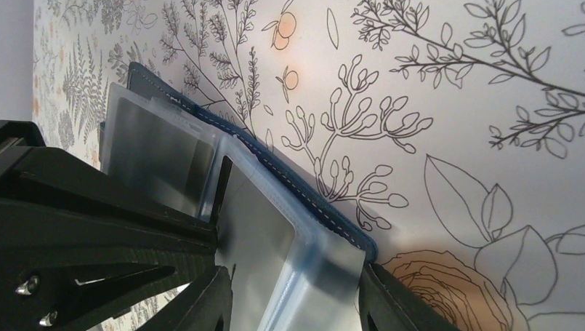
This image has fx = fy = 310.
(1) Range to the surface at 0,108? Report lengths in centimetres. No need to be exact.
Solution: Approximately 51 cm.
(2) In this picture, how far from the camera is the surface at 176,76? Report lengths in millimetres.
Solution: Approximately 174 mm.
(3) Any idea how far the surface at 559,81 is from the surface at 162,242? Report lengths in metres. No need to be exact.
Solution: Approximately 0.13 m.
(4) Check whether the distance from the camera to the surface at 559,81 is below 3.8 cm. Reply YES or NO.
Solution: NO.
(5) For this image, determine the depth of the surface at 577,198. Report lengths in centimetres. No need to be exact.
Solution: Approximately 6 cm.
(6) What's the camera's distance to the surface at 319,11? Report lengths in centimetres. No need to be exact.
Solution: Approximately 11 cm.
